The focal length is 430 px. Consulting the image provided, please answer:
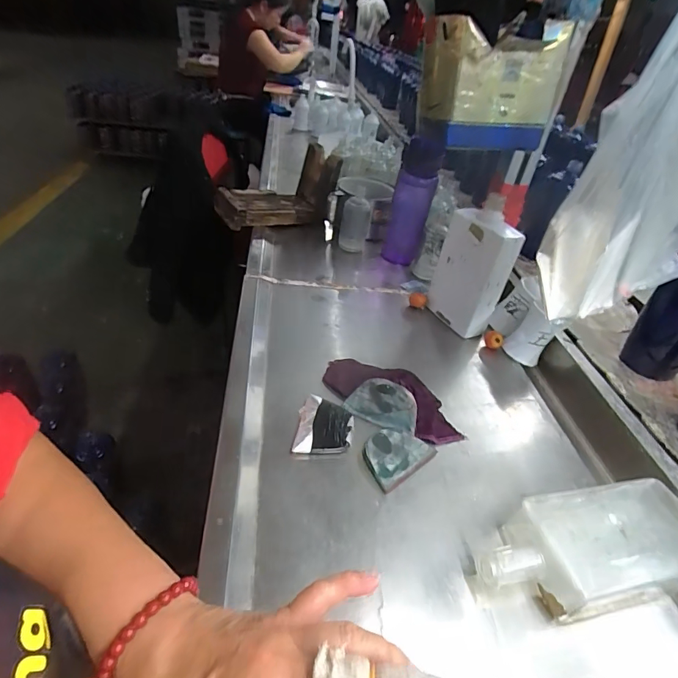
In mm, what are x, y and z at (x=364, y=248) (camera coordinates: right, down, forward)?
(52, -180, 856)

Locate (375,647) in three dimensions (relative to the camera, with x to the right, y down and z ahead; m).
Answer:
(0.019, 0.162, 0.224)

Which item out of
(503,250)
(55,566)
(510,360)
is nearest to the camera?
(55,566)

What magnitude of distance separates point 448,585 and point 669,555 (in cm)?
19.4

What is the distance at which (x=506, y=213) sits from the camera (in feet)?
2.170

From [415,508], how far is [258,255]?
23.37 inches

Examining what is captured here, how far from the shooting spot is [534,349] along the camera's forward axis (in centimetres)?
64.3

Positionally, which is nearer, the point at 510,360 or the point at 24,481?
the point at 24,481

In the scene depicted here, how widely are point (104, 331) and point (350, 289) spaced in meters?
1.313

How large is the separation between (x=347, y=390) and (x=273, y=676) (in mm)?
344

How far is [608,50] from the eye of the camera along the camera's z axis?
1515mm

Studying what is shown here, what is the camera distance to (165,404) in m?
1.199

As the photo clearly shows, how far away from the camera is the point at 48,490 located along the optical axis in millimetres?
291

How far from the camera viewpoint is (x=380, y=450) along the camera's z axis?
45.8 centimetres

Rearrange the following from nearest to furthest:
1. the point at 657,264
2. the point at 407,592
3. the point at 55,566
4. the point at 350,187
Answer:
the point at 55,566, the point at 407,592, the point at 657,264, the point at 350,187

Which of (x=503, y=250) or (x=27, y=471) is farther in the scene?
(x=503, y=250)

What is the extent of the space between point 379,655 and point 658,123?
0.462 m

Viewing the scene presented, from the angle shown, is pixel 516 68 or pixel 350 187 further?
pixel 350 187

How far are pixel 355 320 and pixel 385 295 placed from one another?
0.115m

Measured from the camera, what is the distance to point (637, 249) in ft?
1.555

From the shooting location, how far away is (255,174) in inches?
79.20

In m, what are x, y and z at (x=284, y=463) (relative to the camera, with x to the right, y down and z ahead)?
(-0.056, 0.129, 0.442)

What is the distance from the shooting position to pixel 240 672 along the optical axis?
204mm
